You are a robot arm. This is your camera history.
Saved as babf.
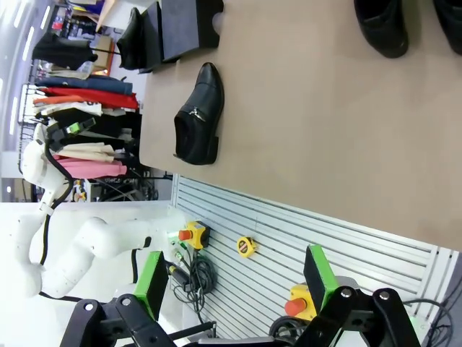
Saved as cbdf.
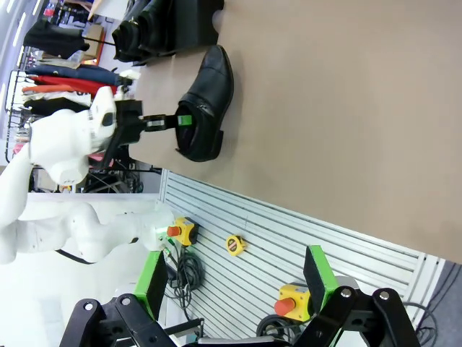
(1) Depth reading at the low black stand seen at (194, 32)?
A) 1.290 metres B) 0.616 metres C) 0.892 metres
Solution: B
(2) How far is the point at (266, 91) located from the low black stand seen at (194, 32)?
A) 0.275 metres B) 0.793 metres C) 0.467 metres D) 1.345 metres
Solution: A
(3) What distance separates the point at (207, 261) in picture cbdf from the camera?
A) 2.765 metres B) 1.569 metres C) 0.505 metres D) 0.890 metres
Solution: D
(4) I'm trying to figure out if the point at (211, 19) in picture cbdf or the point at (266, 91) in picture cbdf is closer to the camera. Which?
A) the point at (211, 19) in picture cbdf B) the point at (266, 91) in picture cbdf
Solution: B
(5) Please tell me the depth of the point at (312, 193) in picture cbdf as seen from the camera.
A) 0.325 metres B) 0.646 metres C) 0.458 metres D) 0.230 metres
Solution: C
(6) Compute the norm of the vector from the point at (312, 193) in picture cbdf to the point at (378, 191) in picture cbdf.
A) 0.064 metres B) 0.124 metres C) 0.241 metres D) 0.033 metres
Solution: B
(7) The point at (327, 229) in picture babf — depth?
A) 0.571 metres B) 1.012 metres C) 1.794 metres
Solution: A
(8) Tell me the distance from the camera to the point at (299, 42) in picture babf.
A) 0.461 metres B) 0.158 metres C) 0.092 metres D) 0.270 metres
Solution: A
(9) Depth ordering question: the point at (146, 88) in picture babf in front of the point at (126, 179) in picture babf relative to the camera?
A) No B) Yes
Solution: B
